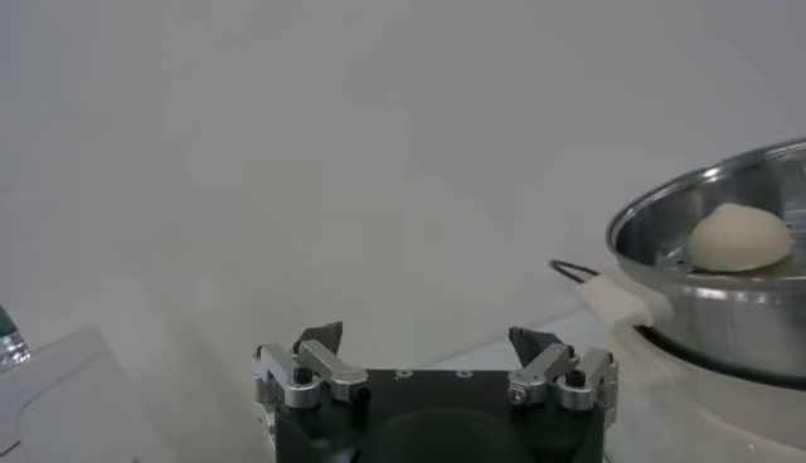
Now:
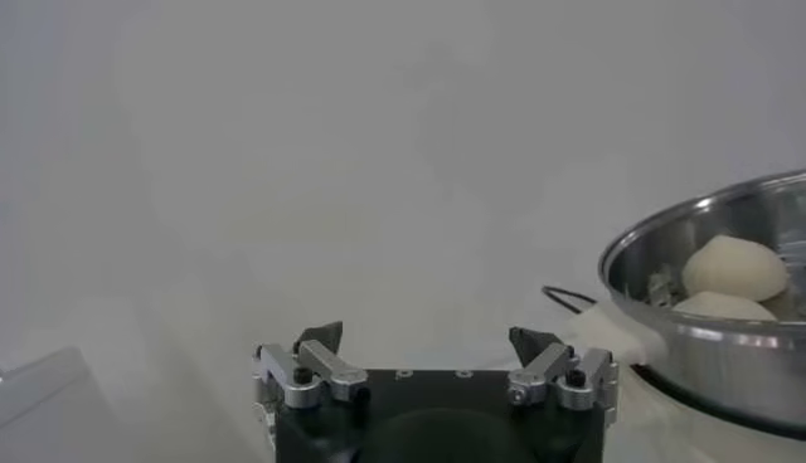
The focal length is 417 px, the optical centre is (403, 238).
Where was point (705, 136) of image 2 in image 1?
[712, 107]
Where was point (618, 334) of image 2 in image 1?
[624, 298]
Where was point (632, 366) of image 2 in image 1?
[637, 328]
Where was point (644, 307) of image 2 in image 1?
[650, 271]
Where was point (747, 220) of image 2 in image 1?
[753, 188]
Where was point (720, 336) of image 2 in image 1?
[725, 295]
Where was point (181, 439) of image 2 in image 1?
[198, 414]
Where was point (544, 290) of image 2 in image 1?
[551, 263]
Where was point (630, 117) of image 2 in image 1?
[636, 89]
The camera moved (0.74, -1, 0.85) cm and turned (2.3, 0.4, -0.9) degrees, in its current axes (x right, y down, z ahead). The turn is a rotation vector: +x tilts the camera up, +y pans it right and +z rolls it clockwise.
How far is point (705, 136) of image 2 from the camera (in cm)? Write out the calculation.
In image 1: (712, 107)
Lens distortion: small
With the camera's turn undone = (712, 107) rotated by (-2.3, -0.4, 0.9) degrees = (706, 131)
Shift in y = 131 − 136 = -5 px, too small to triangulate
Depth by eye ≈ 62.3 cm
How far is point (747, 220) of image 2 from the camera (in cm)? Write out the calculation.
In image 1: (753, 188)
Lens distortion: small
With the camera's turn undone = (753, 188) rotated by (-2.3, -0.4, 0.9) degrees = (747, 211)
Shift in y = 211 − 220 = -9 px, too small to triangulate
Depth by eye ≈ 41.9 cm
